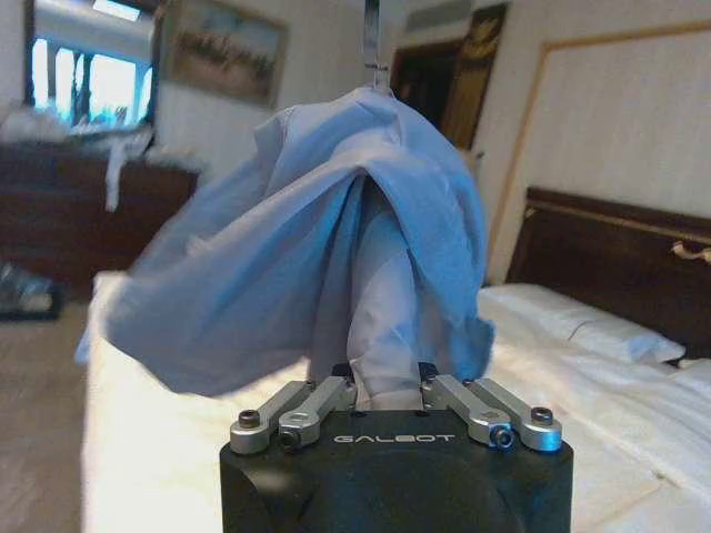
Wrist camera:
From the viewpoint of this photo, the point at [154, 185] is 8.7 ft away.
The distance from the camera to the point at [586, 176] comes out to 7.4 ft.
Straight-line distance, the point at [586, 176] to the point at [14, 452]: 8.8 ft.
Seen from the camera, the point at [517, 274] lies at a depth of 8.3 ft.
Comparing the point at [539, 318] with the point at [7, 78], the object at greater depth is the point at [7, 78].
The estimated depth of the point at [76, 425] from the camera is 5.3 ft.
